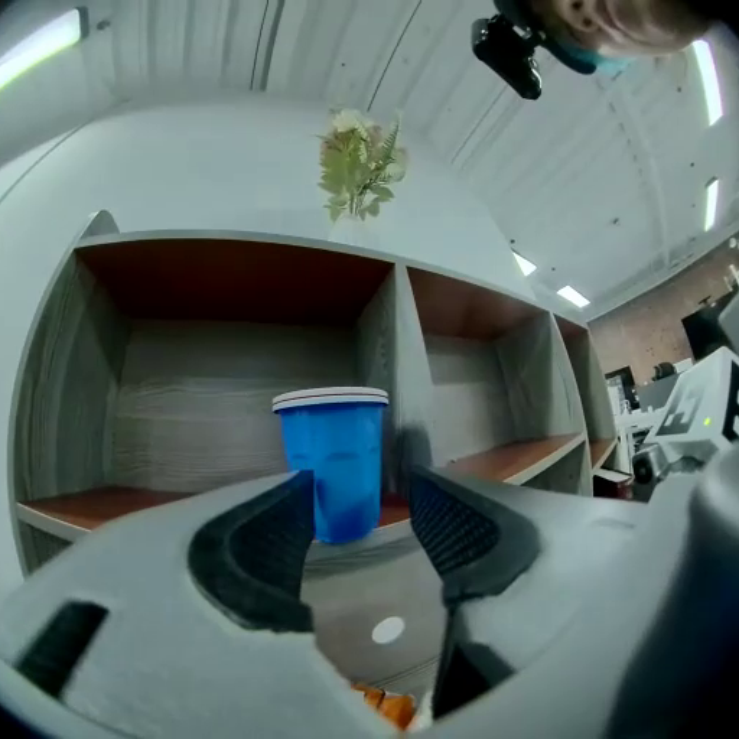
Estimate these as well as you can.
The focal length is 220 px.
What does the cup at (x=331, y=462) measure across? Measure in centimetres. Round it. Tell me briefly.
A grasp on the cup at (x=331, y=462) requires a jaw opening of about 6cm.

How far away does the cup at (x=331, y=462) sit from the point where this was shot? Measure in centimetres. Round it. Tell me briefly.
The camera sees the cup at (x=331, y=462) at a depth of 11cm.

